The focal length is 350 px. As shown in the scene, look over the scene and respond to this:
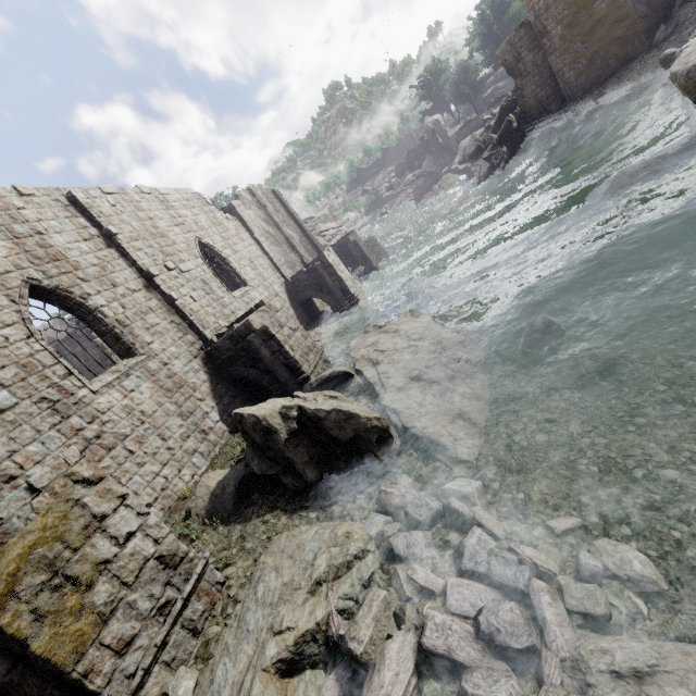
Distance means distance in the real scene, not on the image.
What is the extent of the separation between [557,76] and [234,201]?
26.2 metres

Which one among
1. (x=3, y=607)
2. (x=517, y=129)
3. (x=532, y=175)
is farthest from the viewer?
(x=517, y=129)

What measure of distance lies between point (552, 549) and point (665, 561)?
119 cm

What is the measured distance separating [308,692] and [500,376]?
7107 mm

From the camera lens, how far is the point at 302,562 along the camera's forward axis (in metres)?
6.00

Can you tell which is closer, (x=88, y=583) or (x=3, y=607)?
(x=3, y=607)

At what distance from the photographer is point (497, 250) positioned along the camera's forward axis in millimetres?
17203

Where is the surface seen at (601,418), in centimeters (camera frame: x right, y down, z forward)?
(464, 128, 636)

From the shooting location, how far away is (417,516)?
5965 mm

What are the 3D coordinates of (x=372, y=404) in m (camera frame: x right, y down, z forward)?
(0.73, 1.67, 10.36)

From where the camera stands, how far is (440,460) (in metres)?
7.23

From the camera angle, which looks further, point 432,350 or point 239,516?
point 432,350

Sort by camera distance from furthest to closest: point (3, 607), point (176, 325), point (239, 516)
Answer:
1. point (176, 325)
2. point (239, 516)
3. point (3, 607)

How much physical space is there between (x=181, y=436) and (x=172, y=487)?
1.53 meters

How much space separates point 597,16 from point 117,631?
36221 mm

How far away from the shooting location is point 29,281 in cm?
917

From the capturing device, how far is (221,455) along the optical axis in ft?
35.9

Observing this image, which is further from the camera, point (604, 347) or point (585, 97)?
point (585, 97)

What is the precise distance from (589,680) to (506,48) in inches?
1580

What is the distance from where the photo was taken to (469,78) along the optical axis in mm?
57062

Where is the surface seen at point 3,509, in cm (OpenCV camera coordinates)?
(-466, 218, 471)

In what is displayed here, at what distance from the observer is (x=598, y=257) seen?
11492mm

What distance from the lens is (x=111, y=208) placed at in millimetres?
12539
